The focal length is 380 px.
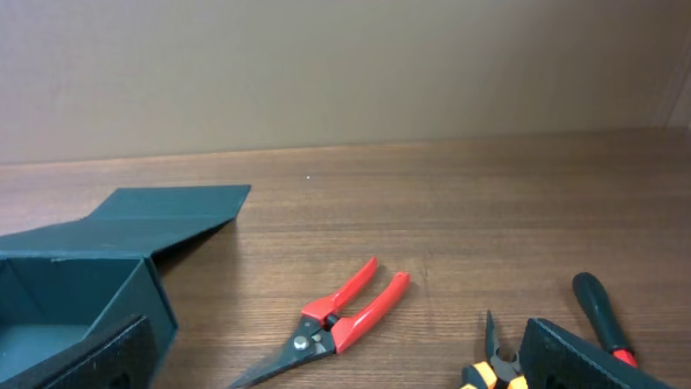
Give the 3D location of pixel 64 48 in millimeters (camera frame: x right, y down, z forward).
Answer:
(-407, -211, 538)

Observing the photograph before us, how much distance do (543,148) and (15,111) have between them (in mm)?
825

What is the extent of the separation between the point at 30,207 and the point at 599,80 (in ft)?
2.749

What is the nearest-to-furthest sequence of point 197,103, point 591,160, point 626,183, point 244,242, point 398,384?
point 398,384, point 244,242, point 626,183, point 591,160, point 197,103

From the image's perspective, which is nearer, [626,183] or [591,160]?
[626,183]

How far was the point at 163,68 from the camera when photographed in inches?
21.86

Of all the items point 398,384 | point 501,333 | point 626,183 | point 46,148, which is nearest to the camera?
point 398,384

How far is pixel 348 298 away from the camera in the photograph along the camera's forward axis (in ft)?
1.070

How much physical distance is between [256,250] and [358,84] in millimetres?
303

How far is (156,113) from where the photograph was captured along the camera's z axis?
1.948 feet

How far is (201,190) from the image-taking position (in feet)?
1.706

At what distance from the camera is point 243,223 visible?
448 millimetres

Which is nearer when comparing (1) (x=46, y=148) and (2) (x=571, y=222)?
(2) (x=571, y=222)

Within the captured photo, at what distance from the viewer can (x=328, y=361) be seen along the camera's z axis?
0.286 m

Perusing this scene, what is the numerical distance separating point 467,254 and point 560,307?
9.4 centimetres

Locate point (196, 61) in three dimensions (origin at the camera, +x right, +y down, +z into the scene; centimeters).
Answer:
(-21.9, -19.5, 55.1)

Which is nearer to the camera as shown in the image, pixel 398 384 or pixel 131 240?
pixel 398 384

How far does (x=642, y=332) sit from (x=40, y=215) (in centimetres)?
66.8

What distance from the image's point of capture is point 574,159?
54.1cm

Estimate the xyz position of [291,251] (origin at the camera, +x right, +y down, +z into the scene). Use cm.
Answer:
(-5.8, 6.1, 40.0)

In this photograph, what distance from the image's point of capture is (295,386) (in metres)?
0.271

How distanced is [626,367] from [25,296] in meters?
0.398

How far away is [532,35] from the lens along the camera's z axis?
0.535 meters
